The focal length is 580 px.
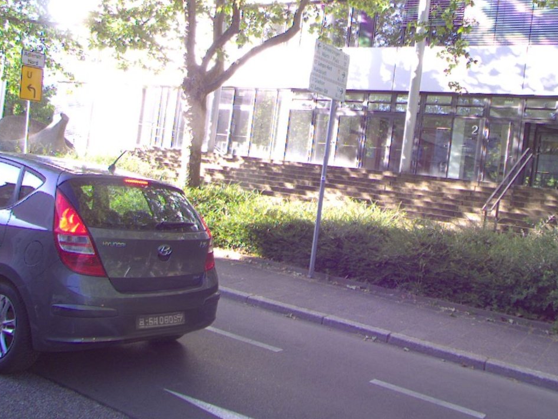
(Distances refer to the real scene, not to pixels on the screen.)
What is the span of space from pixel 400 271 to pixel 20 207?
19.1ft

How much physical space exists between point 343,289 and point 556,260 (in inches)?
119

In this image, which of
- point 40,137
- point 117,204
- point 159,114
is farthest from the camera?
point 159,114

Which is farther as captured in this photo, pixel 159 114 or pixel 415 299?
pixel 159 114

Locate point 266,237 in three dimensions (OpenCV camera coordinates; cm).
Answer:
(-19, 46, 1028)

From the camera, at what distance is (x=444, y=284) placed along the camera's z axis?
8.39m

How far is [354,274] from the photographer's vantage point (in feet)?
30.2

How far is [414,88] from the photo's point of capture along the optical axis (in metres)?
18.0

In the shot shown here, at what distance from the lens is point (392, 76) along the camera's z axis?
74.1 ft

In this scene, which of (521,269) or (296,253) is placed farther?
(296,253)

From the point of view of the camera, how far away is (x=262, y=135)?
36.7 m

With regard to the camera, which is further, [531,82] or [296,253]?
[531,82]

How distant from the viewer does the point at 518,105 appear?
24.6m

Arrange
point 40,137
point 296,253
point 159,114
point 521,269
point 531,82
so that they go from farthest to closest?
point 159,114
point 531,82
point 40,137
point 296,253
point 521,269

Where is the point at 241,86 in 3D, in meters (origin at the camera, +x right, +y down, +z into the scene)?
(-1.74, -5.50, 26.92)

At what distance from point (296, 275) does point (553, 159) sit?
48.9m

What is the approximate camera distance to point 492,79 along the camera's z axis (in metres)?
20.4

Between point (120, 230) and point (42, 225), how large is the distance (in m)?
0.52

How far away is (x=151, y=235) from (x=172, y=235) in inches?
8.6

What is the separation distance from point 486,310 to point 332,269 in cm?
254

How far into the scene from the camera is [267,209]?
10.6 metres

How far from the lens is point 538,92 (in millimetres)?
19454

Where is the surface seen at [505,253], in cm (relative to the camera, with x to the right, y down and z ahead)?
(359, 67, 901)
